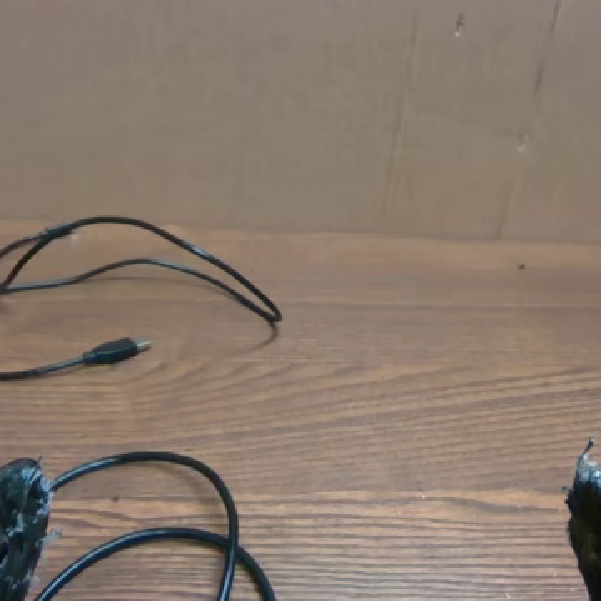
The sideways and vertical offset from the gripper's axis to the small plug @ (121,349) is 14.1cm left and 13.1cm down.
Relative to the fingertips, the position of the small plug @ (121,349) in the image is higher.
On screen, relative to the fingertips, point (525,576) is lower.
